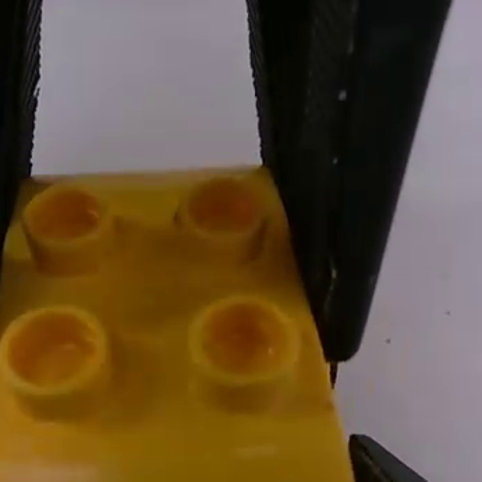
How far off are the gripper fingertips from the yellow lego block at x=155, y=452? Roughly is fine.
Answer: Roughly 4 cm.
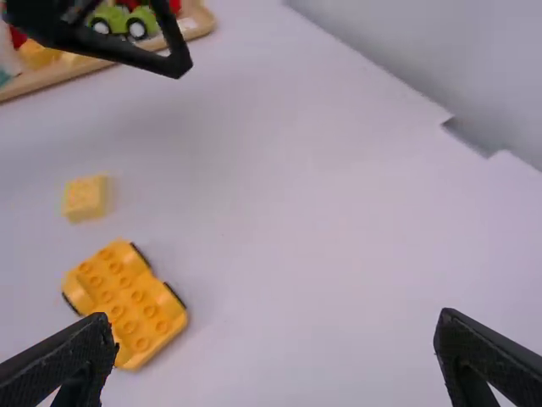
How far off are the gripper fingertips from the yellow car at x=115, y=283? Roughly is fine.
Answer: Roughly 20 cm.
